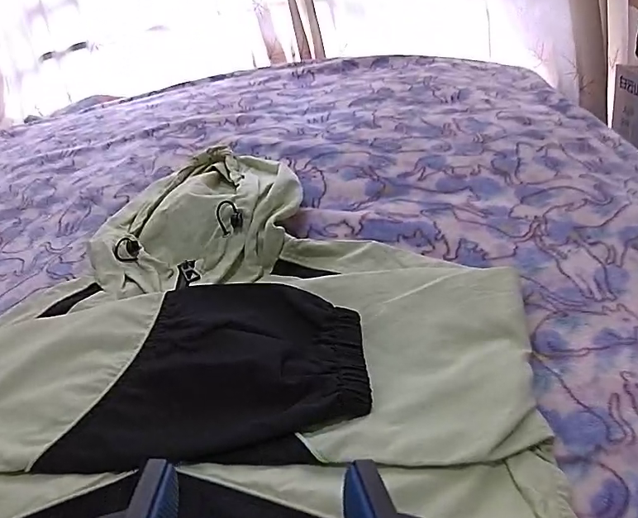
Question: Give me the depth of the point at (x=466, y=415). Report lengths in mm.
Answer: 325

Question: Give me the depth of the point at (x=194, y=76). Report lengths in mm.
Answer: 1370

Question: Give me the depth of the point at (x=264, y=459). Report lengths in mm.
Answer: 318

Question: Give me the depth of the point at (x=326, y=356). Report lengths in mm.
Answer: 388

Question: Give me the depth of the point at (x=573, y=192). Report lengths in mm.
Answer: 583

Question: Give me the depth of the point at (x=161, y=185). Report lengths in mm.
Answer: 700

